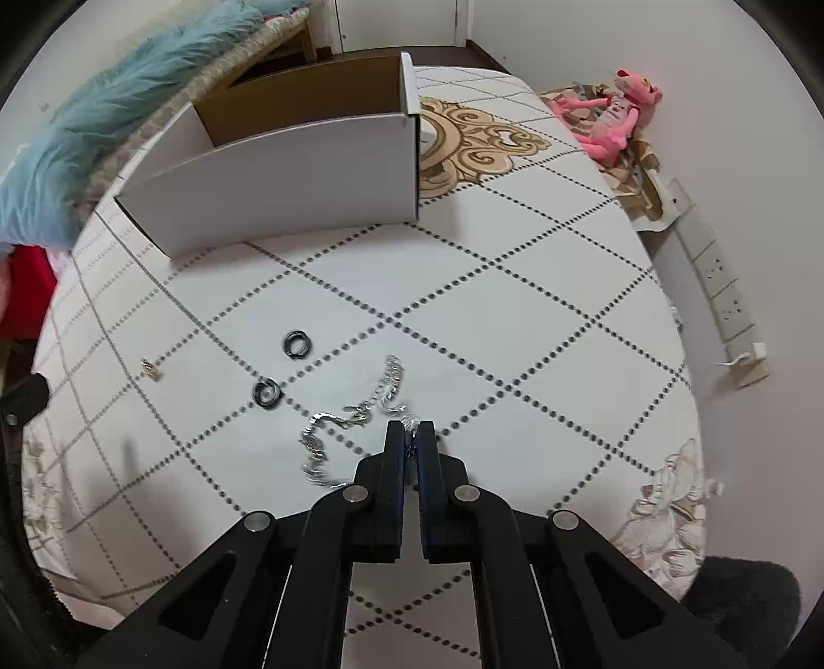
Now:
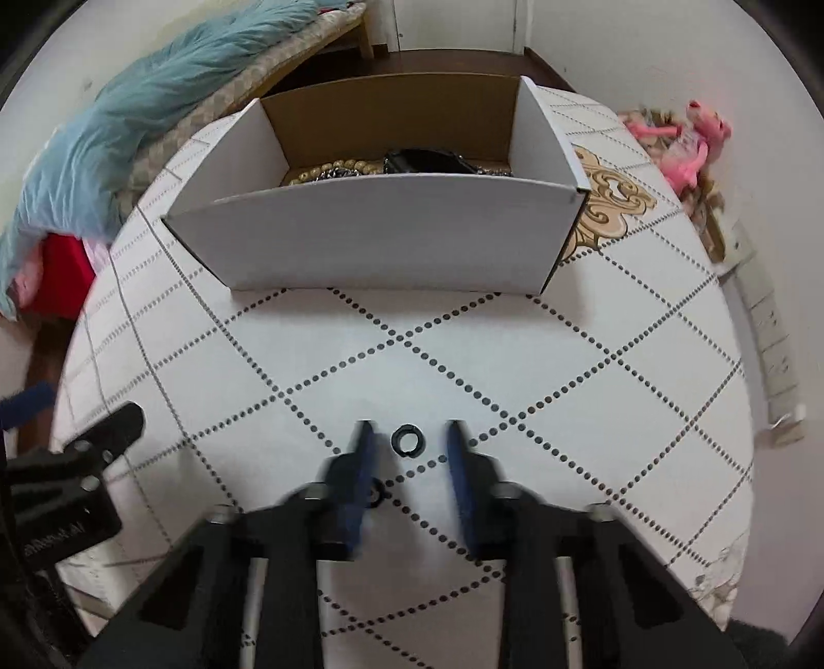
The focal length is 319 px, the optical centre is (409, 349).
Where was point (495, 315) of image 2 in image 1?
[375, 241]
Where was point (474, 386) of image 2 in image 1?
[355, 296]
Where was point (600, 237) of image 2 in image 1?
[483, 174]
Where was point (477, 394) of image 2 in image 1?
[356, 302]
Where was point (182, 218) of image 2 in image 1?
[130, 194]
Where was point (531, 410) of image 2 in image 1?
[406, 311]
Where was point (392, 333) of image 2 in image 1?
[288, 266]
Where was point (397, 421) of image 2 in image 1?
[290, 331]
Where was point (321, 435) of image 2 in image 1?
[231, 353]
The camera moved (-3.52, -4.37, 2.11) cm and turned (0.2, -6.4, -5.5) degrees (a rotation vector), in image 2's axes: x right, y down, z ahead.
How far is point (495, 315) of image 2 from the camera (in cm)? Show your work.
Same point in image 1: (375, 241)
Lens distortion: small
Corrected for the turn = (375, 241) rotated by (-0.2, 6.4, 5.5) degrees = (421, 242)
Parallax in x = 421 - 495 = -74 px
Pixels from centre = 421 - 409 = 12 px
Depth = (focal length × move right - pixels from centre × move ahead) / parallax = (319 × (-3.52) - 12 × 2.11) / (-74) = (-1122.88 - 25.32) / (-74) = -1148.2 / (-74) = 15.5 cm
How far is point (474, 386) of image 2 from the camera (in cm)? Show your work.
Same point in image 1: (355, 296)
Lens distortion: small
Corrected for the turn = (355, 296) rotated by (-0.2, 6.4, 5.5) degrees = (396, 295)
Parallax in y = 295 - 386 = -91 px
Pixels from centre = 295 - 349 = -54 px
Depth = (focal length × move down - pixels from centre × move ahead) / parallax = (319 × (-4.37) - (-54) × 2.11) / (-91) = (-1394.03 - (-113.94)) / (-91) = -1280.09 / (-91) = 14.1 cm
